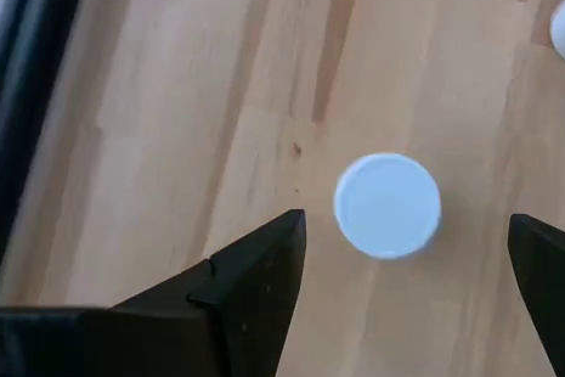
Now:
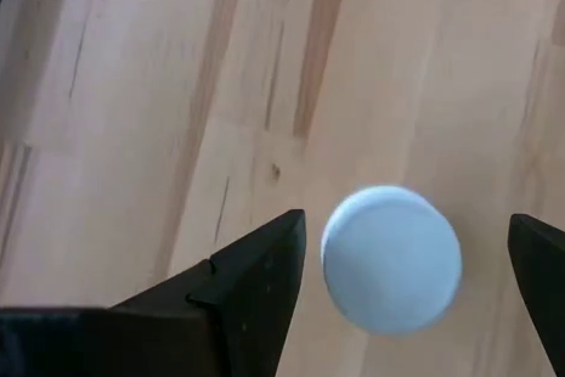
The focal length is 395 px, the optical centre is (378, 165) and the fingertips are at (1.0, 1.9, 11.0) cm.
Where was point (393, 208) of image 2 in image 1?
[389, 168]
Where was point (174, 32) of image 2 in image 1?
[215, 34]
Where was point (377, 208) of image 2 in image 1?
[377, 169]
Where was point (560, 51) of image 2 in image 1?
[539, 50]
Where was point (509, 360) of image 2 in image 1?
[491, 315]
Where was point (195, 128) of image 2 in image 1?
[231, 114]
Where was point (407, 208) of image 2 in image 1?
[401, 168]
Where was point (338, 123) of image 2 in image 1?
[349, 109]
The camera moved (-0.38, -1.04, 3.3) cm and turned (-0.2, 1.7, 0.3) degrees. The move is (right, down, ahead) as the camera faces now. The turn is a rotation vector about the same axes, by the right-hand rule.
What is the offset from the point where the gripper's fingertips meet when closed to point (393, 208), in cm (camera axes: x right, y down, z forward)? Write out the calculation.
Same point in image 1: (389, 168)
Lens distortion: small
Without the rotation = (389, 168) rotated by (0.2, -1.7, -0.3) degrees = (377, 167)
Disparity in y = 167 - 208 = -41 px
Pixels from centre = 167 - 165 = 2 px
Depth = (focal length * move down - pixels from centre * move ahead) / disparity = (395 * (-1.04) - 2 * 3.3) / (-41) = (-410.8 - 6.6) / (-41) = -417.4 / (-41) = 10.2 cm
Right of the camera = (x - centre x) * depth / focal length = (393 - 378) * 10.2 / 395 = 0.4 cm
Down from the camera = (y - centre y) * depth / focal length = (208 - 165) * 10.2 / 395 = 1.1 cm
Offset = (right, down, depth) - fingertips = (0.4, 1.1, 10.2) - (1.0, 1.9, 11.0) = (-0.6, -0.8, -0.8) cm
Is that point where the fingertips would close? maybe
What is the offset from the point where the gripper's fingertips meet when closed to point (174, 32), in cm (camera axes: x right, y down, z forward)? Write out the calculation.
Same point in image 1: (215, 34)
Lens distortion: small
Without the rotation = (215, 34) rotated by (0.2, -1.7, -0.3) degrees = (200, 32)
Disparity in x = 200 - 174 = 26 px
Pixels from centre = 200 - 378 = -178 px
Depth = (focal length * move right - pixels from centre * move ahead) / disparity = (395 * (-0.38) - (-178) * 3.3) / 26 = (-150.1 - (-587.4)) / 26 = 437.3 / 26 = 16.8 cm
Right of the camera = (x - centre x) * depth / focal length = (174 - 378) * 16.8 / 395 = -8.7 cm
Down from the camera = (y - centre y) * depth / focal length = (32 - 165) * 16.8 / 395 = -5.7 cm
Offset = (right, down, depth) - fingertips = (-8.7, -5.7, 16.8) - (1.0, 1.9, 11.0) = (-9.7, -7.6, 5.8) cm
Is that point where the fingertips would close? no
